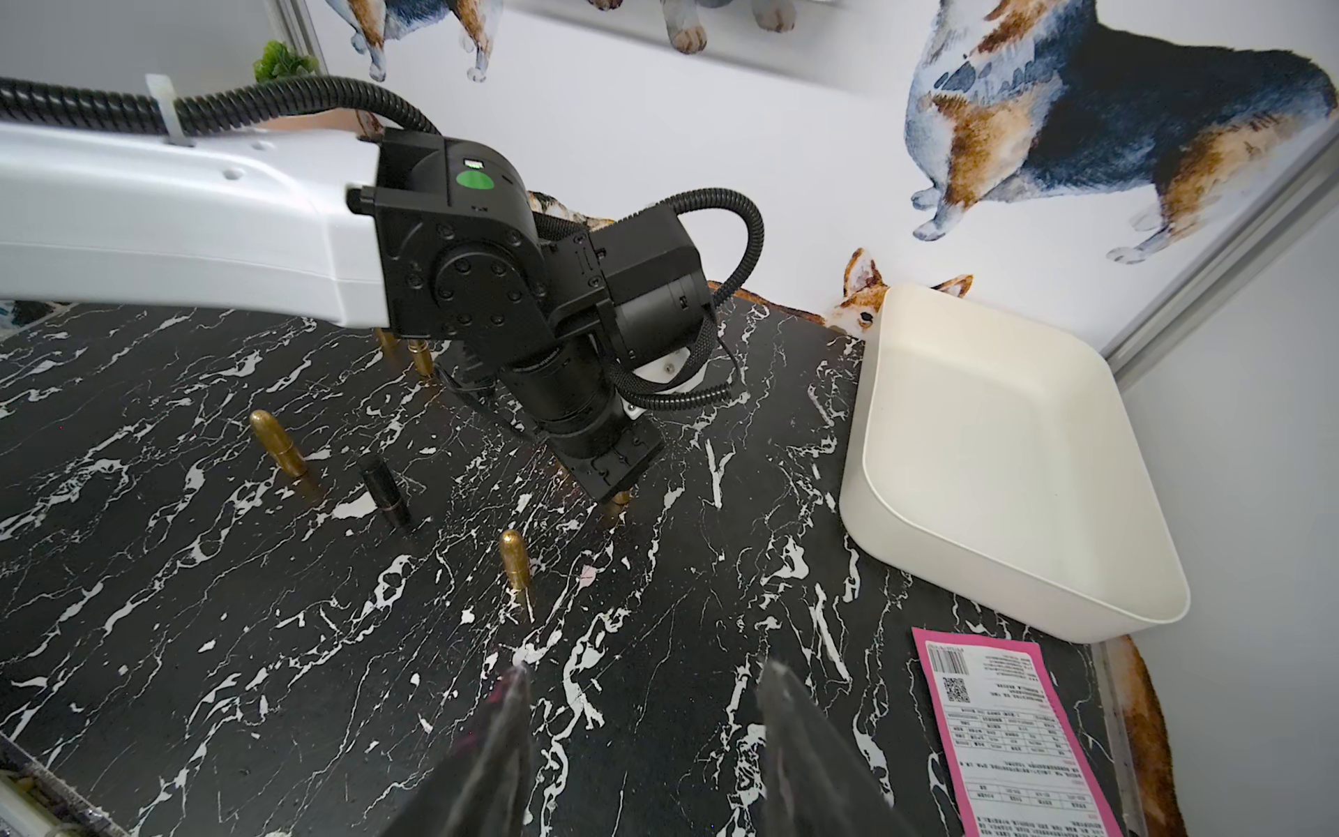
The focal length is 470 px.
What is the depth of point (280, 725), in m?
0.32
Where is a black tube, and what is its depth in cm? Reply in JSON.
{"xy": [386, 492], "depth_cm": 38.0}
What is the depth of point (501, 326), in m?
0.20
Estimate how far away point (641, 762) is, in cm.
32.5
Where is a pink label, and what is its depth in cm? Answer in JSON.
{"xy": [1006, 739], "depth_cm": 35.2}
